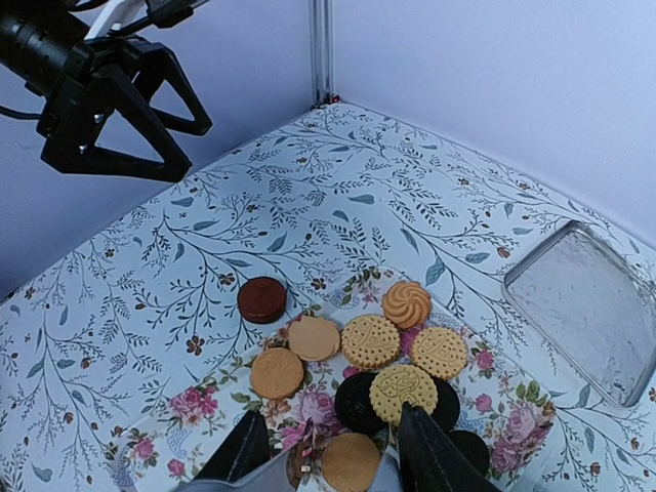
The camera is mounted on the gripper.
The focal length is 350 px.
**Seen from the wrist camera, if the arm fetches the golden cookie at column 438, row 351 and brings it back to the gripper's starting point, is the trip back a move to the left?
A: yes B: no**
A

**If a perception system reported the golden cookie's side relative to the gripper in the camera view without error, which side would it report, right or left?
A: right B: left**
A

